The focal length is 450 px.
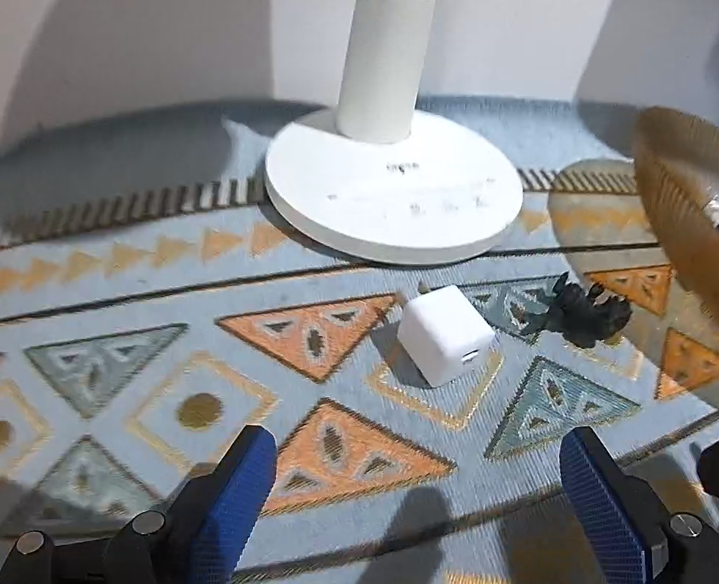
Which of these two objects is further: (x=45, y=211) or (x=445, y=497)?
(x=45, y=211)

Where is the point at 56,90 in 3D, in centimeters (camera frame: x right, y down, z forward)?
(-23.1, -15.1, 25.7)

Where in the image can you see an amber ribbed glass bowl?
[687, 232]

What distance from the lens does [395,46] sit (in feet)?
0.748

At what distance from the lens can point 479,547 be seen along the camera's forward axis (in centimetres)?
13.6

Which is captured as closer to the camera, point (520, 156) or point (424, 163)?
point (424, 163)

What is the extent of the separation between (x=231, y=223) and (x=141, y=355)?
9.1 centimetres

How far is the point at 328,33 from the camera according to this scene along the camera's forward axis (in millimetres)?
288

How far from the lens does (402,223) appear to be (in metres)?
0.225

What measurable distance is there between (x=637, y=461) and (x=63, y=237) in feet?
1.048

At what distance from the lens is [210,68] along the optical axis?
11.30 inches

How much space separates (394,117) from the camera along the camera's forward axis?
266 millimetres

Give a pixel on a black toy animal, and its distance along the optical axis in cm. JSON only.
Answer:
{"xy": [583, 312], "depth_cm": 19.4}

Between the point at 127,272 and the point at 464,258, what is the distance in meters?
0.173

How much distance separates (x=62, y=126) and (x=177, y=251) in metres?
0.186

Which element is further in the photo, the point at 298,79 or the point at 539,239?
the point at 298,79

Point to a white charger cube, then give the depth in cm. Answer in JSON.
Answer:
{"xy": [444, 334], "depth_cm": 16.7}

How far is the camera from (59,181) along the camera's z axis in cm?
25.5

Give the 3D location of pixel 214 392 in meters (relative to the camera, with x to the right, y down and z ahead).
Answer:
(-0.058, 0.039, 0.170)

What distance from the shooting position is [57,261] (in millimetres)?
209
